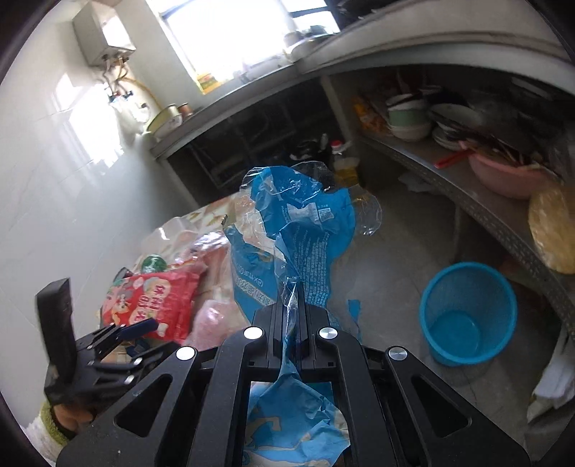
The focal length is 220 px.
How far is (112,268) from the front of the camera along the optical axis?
0.569 m

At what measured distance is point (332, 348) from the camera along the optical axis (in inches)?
2.78

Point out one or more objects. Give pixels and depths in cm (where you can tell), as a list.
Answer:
- blue wrapper [306,223]
- blue bin [467,313]: 44.8 cm

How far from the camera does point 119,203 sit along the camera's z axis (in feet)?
2.269

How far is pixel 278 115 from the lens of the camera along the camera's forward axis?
1246 millimetres

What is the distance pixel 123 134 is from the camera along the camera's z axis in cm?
78.5

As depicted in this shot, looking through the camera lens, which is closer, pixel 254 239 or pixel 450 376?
pixel 254 239

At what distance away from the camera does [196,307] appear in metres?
0.320

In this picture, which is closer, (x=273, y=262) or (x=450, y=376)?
(x=273, y=262)

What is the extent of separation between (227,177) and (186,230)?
1162 mm

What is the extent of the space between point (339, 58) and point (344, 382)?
65.4cm

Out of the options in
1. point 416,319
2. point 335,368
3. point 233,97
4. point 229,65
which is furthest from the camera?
point 229,65

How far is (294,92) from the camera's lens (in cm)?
114.3

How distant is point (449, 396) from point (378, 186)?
1.150 m

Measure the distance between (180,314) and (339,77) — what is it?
979 mm

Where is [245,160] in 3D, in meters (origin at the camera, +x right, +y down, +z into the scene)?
(-0.351, -0.561, 1.502)

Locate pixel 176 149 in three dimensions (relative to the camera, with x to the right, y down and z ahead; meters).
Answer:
(-0.666, -0.501, 1.050)

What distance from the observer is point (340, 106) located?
0.821 m
